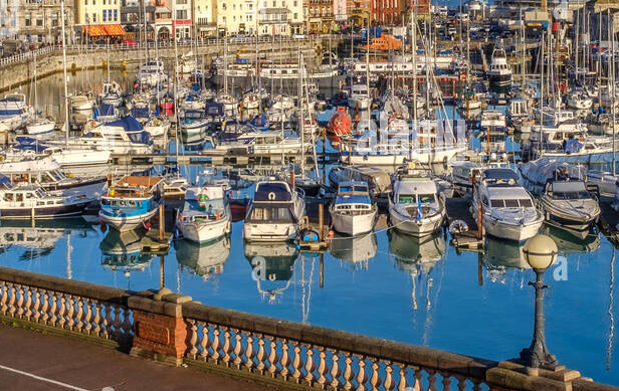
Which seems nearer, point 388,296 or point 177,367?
point 177,367

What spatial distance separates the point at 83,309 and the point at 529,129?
62159 mm

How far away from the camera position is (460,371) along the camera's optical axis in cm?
1380

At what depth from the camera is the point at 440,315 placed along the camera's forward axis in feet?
135

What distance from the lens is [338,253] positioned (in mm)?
49899

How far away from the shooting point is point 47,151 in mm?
68486

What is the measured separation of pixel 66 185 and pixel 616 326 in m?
30.5

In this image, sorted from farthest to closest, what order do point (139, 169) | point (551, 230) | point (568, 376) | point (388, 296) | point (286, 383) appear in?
point (139, 169), point (551, 230), point (388, 296), point (286, 383), point (568, 376)

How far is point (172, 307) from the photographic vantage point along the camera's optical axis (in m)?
16.6

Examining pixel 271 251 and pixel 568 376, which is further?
pixel 271 251

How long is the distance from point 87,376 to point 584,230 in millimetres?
38871

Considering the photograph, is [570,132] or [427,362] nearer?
[427,362]

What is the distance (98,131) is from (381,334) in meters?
38.5

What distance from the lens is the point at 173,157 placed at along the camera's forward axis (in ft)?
240

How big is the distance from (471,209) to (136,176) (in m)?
15.0

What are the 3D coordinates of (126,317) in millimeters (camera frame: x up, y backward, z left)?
(-1660, -17658, 2493)

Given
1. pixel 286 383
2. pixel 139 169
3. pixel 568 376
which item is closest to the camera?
pixel 568 376

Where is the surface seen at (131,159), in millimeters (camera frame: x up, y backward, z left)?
(2023, -72068, 9911)

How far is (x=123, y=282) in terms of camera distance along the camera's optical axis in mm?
46420

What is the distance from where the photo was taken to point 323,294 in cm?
4425

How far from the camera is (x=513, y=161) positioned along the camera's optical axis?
6907cm

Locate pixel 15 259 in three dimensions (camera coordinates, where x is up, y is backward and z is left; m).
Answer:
(-2.53, -51.19, 11.52)

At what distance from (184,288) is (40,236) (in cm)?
1328
